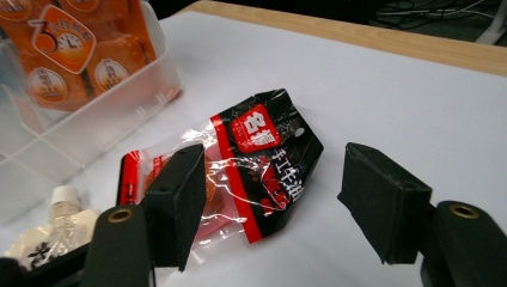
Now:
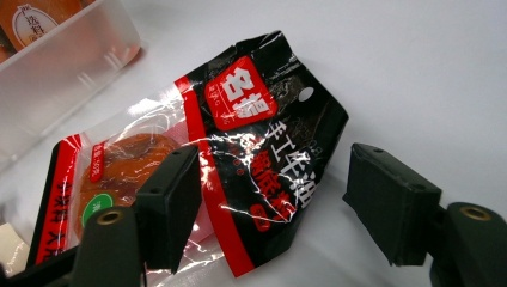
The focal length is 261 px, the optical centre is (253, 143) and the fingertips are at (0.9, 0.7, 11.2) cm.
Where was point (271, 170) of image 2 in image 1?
[275, 178]
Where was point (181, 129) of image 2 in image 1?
[215, 151]
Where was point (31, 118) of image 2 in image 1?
[100, 138]
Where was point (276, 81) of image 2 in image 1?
[281, 122]
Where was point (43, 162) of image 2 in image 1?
[110, 169]
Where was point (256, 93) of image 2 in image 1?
[267, 129]
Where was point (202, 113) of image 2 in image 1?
[229, 140]
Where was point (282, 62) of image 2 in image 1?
[285, 110]
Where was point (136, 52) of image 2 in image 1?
[177, 92]
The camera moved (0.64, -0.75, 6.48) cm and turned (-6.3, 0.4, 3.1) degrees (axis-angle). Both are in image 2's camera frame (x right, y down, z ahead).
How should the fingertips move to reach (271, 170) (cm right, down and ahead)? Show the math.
Same point in image 1: (275, 178)
Lens distortion: small
Corrected for the turn = (275, 178) rotated by (6.3, -0.4, -3.1) degrees = (274, 148)
Disparity in y = 148 - 170 = -22 px
Pixels from centre = 148 - 143 = 5 px
Depth = (focal length * move down - pixels from centre * move ahead) / disparity = (261 * (-0.75) - 5 * 6.48) / (-22) = (-195.75 - 32.4) / (-22) = -228.15 / (-22) = 10.4 cm
Right of the camera = (x - centre x) * depth / focal length = (271 - 253) * 10.4 / 261 = 0.7 cm
Down from the camera = (y - centre y) * depth / focal length = (170 - 143) * 10.4 / 261 = 1.1 cm
From the fingertips = (right, down, depth) - fingertips = (0.7, 1.1, 10.4) - (0.9, 0.7, 11.2) = (-0.2, 0.4, -0.8) cm
Between the fingers? yes
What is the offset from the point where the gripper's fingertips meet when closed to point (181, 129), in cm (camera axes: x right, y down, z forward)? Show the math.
Same point in image 1: (215, 151)
Lens distortion: small
Corrected for the turn = (215, 151) rotated by (6.3, -0.4, -3.1) degrees = (213, 124)
Disparity in x = 213 - 181 = 32 px
Pixels from centre = 213 - 253 = -40 px
Depth = (focal length * move right - pixels from centre * move ahead) / disparity = (261 * 0.64 - (-40) * 6.48) / 32 = (167.04 - (-259.2)) / 32 = 426.24 / 32 = 13.3 cm
Right of the camera = (x - centre x) * depth / focal length = (181 - 253) * 13.3 / 261 = -3.7 cm
Down from the camera = (y - centre y) * depth / focal length = (129 - 143) * 13.3 / 261 = -0.7 cm
From the fingertips = (right, down, depth) - fingertips = (-3.7, -0.7, 13.3) - (0.9, 0.7, 11.2) = (-4.6, -1.4, 2.1) cm
Between the fingers? no
